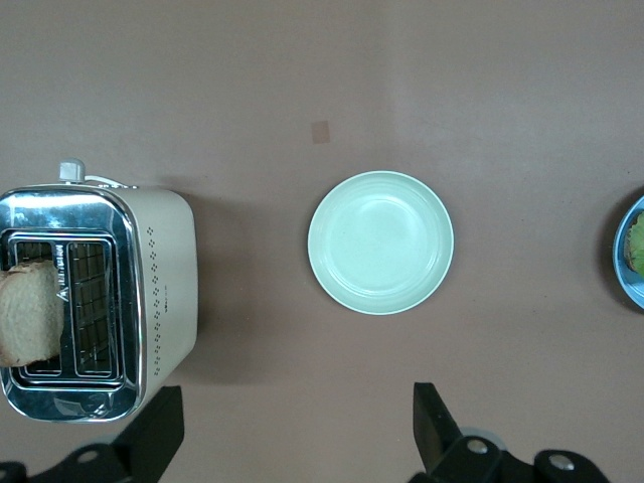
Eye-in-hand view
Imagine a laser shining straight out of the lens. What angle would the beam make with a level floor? Roughly 83°.
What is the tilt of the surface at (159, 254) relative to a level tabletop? Roughly 88°.
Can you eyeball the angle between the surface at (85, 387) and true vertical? Roughly 87°.
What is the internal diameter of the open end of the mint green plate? Roughly 0.184m.
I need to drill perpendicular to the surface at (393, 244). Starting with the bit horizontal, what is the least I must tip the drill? Roughly 89°.
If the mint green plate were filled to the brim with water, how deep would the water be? Roughly 0.013m.
